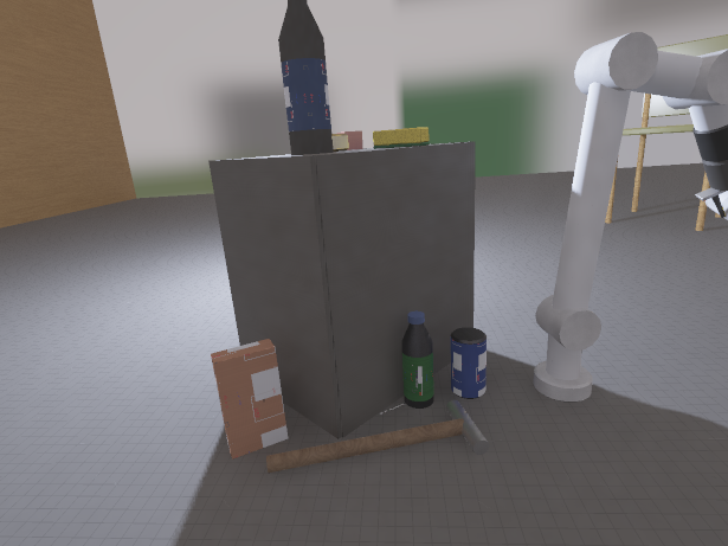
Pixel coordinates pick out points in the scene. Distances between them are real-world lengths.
* **point [332, 367]–point [149, 320] distance:** 870mm.
* **the box at pixel [250, 397]–the sponge at pixel [400, 137] distance:** 535mm.
* **the bottle at pixel [418, 363]–the can at pixel [468, 363] distance:** 96mm.
* **point [516, 406]–point [690, 314] distance:** 659mm.
